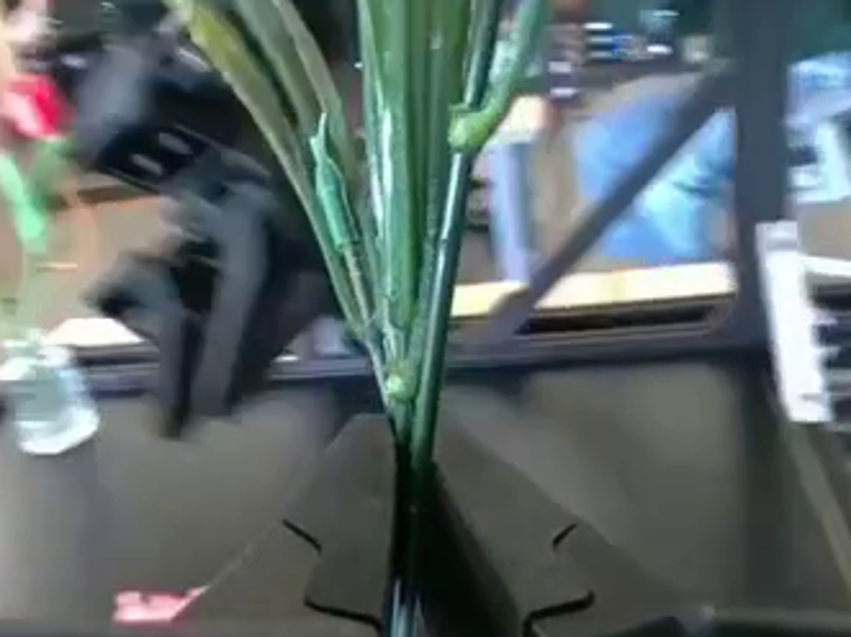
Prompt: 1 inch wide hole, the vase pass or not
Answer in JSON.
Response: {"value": false}

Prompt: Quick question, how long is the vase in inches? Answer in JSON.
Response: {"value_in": 4.3}

